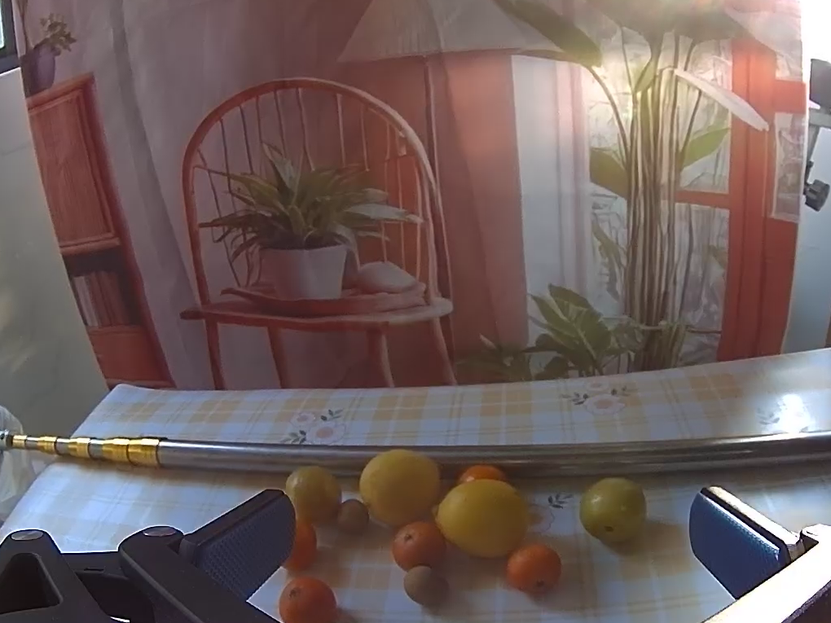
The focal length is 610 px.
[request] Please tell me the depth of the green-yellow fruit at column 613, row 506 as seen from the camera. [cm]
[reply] 40.3 centimetres.
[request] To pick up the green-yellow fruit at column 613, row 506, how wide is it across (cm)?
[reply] 4.6 centimetres.
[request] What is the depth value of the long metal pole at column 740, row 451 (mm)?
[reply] 459 millimetres.
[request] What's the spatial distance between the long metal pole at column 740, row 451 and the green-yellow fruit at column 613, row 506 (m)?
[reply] 0.132 metres.
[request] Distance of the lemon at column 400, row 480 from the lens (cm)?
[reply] 43.5 centimetres.
